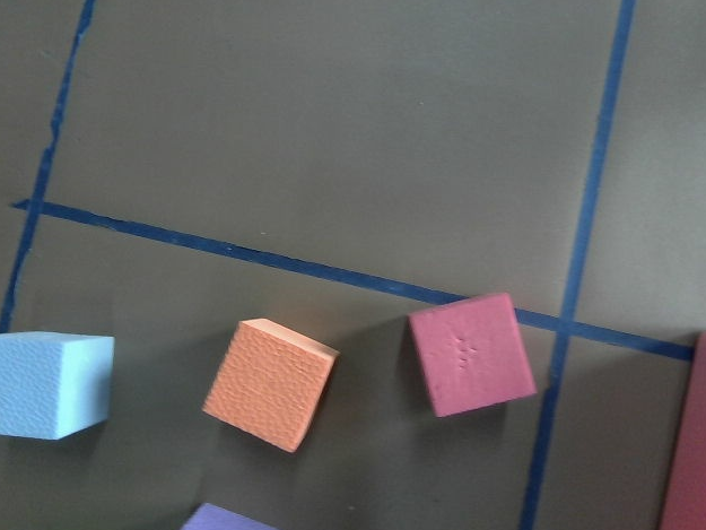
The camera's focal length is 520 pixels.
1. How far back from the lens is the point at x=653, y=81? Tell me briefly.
37.2 centimetres.
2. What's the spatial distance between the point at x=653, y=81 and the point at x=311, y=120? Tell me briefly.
Looks like 24.7 centimetres.
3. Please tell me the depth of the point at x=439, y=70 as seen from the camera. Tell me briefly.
It's about 38.3 centimetres away.
